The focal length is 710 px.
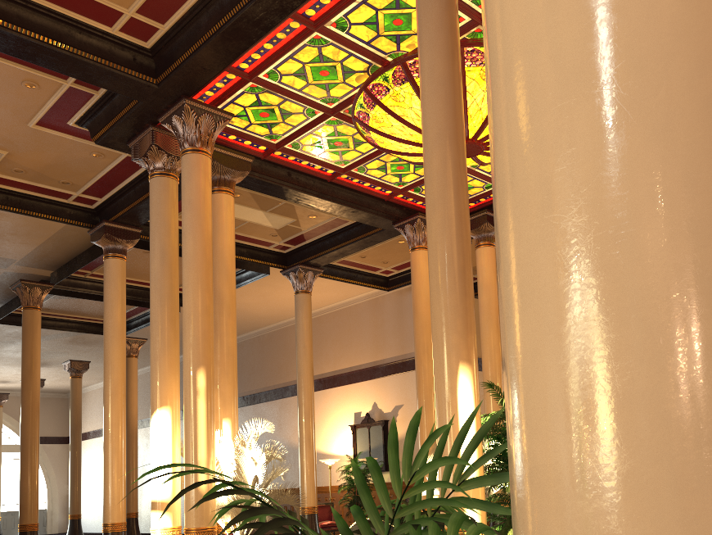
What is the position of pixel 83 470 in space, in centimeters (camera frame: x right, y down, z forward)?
(-1187, 890, 3139)

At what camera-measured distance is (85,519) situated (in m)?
30.6

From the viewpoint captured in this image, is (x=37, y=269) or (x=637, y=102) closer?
(x=637, y=102)

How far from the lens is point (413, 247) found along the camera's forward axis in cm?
1278

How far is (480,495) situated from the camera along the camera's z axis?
507 cm

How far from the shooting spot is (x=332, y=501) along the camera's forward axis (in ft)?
61.1

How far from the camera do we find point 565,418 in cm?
68

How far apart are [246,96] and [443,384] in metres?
5.58

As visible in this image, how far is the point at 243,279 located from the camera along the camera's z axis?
54.0 feet

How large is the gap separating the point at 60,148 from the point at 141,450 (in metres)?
19.1

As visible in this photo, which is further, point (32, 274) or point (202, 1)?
point (32, 274)

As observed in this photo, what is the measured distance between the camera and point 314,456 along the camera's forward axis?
46.7 ft

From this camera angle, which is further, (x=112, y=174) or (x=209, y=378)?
(x=112, y=174)

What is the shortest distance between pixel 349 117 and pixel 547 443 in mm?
9669

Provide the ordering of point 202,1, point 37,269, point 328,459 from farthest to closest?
point 328,459 → point 37,269 → point 202,1

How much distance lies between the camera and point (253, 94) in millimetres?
9567

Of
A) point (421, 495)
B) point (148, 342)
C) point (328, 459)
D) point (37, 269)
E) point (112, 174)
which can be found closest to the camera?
point (421, 495)

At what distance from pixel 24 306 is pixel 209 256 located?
855 centimetres

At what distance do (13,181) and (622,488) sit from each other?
12.6 metres

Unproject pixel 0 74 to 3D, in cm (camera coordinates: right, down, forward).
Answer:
(-407, -212, 915)

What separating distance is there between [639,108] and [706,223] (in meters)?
0.13

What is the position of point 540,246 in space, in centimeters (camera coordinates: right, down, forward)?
(19, -2, 75)

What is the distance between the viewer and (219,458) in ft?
29.0
